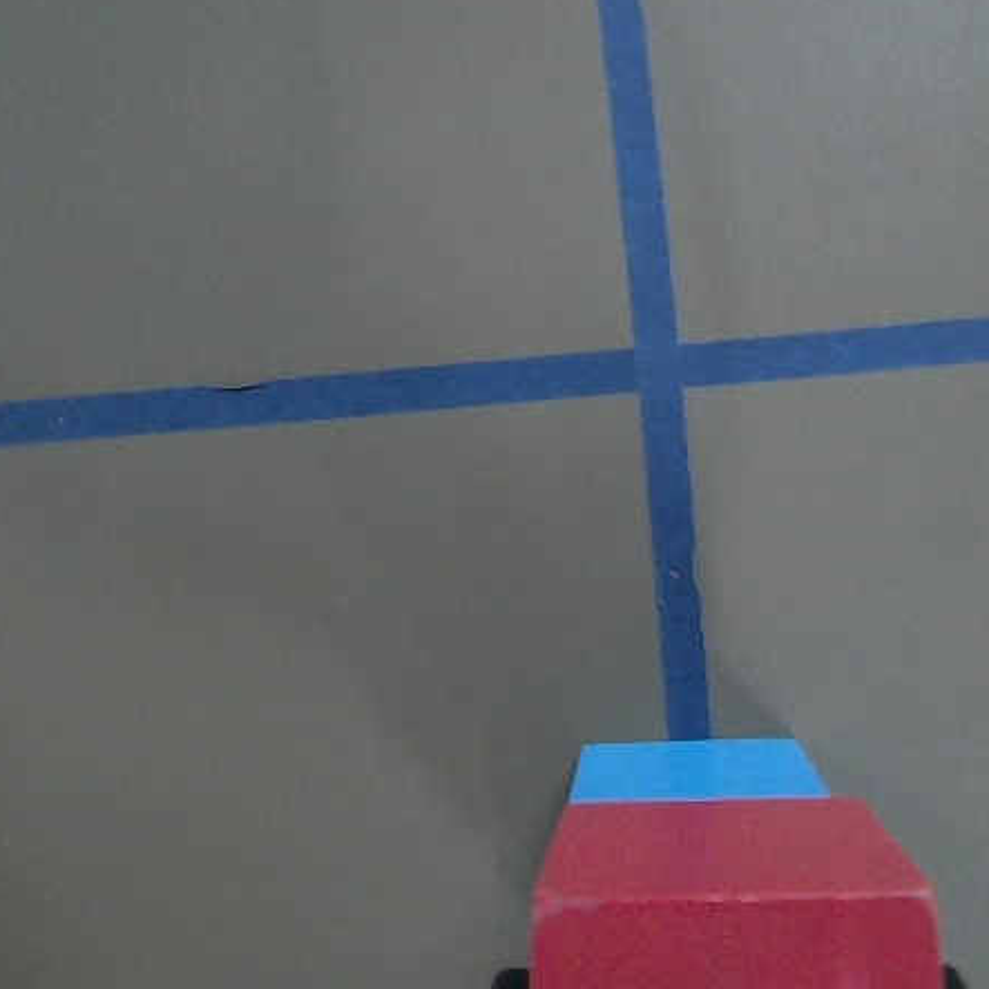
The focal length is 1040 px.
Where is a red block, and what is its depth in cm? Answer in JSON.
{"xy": [733, 894], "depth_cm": 14.0}
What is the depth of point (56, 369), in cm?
23.9
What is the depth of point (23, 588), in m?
0.239
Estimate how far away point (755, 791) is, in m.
0.196
